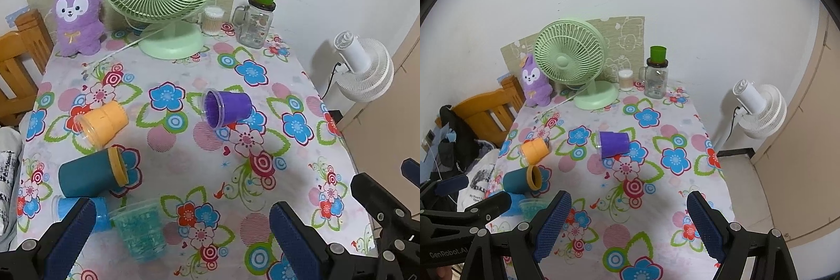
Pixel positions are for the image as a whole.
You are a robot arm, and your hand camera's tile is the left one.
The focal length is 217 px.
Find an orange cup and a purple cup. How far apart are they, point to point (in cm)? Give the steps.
Orange cup: at (101, 124), depth: about 34.3 cm
Purple cup: at (227, 109), depth: about 36.0 cm
Gap across the image: about 21.1 cm
Depth gap = 36.0 - 34.3 = 1.7 cm
Total distance = sqrt(gap across the image^2 + depth gap^2) = sqrt(21.1^2 + 1.7^2) = 21.2 cm
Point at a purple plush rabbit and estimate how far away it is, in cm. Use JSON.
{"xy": [77, 16], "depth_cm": 42.2}
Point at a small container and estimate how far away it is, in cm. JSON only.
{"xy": [212, 20], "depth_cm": 52.4}
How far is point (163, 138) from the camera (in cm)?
39.9
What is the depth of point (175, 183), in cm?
35.9
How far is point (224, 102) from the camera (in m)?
0.359
